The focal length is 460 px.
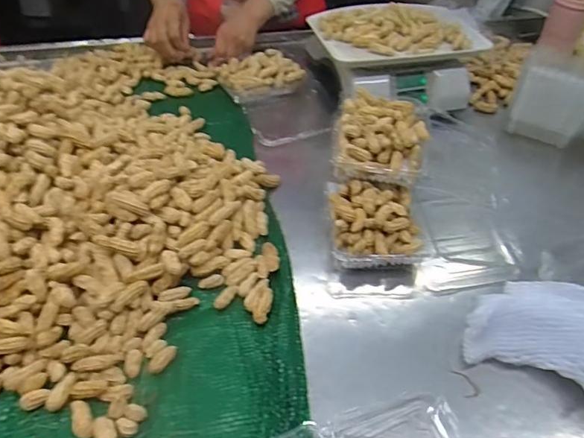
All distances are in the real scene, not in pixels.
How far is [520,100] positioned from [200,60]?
2.130 feet

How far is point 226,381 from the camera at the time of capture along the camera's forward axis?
1.582ft

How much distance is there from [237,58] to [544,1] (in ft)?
2.916

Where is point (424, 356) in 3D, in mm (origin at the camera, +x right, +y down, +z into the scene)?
(149, 154, 513)

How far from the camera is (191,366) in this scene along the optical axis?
19.41 inches

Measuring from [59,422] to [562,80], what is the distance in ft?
2.858

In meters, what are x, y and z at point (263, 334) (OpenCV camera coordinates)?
(-0.031, 0.128, 0.519)

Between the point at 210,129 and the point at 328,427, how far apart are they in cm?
55.0

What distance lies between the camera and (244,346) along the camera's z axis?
509 mm

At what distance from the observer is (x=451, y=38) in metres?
0.828

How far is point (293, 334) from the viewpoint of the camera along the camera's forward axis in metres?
0.521

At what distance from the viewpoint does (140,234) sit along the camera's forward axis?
58.5 cm

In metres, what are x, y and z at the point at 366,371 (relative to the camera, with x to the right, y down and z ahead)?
(0.082, 0.166, 0.500)

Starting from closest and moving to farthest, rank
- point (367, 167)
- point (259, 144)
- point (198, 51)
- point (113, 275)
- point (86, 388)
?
point (86, 388) < point (113, 275) < point (367, 167) < point (259, 144) < point (198, 51)

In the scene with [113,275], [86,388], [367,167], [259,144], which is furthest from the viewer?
[259,144]

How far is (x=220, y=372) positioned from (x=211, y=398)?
2.9 cm

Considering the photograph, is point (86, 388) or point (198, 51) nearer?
point (86, 388)

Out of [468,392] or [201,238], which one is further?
[201,238]

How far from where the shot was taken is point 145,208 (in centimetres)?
58.4

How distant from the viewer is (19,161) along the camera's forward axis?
2.006ft

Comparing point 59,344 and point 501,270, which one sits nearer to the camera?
point 59,344

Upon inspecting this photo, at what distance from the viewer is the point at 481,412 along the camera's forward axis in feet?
1.539

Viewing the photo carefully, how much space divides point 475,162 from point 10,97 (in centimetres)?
69.4
